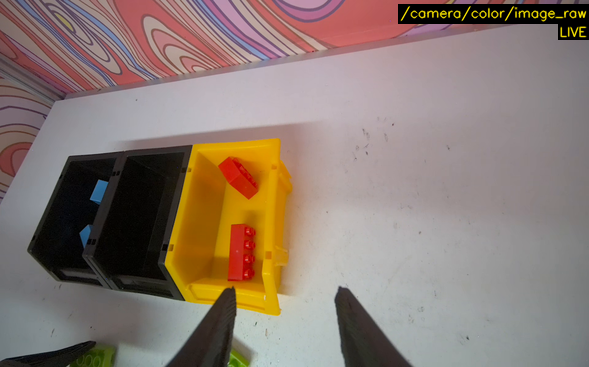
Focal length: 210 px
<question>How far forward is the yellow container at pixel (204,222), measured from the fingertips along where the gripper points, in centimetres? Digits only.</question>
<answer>16.2</answer>
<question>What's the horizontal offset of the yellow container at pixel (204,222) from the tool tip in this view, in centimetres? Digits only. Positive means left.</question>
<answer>+10.1</answer>
